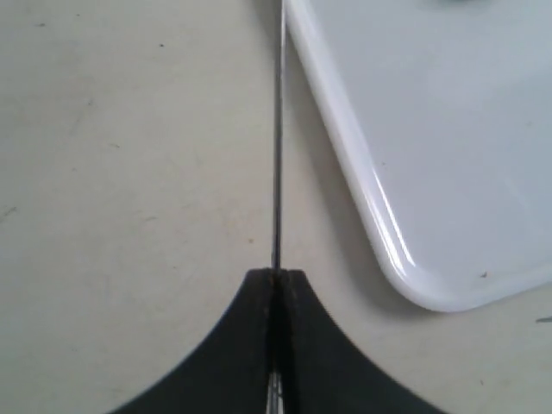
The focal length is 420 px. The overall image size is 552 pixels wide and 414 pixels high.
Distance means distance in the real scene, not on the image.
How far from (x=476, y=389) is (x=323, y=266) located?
0.294 feet

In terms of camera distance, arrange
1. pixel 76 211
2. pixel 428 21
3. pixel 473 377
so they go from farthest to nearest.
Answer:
pixel 428 21, pixel 76 211, pixel 473 377

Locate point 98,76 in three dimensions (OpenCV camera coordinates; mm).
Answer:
(-100, -64, 244)

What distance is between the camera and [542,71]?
0.239m

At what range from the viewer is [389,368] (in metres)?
0.204

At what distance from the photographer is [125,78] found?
0.800ft

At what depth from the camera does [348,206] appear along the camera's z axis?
0.223m

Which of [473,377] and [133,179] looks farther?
[133,179]

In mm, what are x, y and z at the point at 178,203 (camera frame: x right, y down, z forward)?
(-51, 8, 226)

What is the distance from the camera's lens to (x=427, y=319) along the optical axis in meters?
0.209

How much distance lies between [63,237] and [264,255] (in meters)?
0.105

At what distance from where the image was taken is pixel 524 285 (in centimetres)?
20.9

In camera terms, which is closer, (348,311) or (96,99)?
(348,311)

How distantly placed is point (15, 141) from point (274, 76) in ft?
0.484

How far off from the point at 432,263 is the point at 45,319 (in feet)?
0.641

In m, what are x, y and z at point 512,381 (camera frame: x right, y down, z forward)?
(0.112, 0.091, 0.202)

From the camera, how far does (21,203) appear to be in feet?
0.744

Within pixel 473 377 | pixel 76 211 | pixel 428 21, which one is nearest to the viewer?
pixel 473 377

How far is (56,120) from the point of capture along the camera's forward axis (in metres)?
0.238

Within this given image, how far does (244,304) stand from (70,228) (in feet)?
0.540

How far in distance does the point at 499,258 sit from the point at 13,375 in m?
0.246

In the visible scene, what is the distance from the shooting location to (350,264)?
216 mm
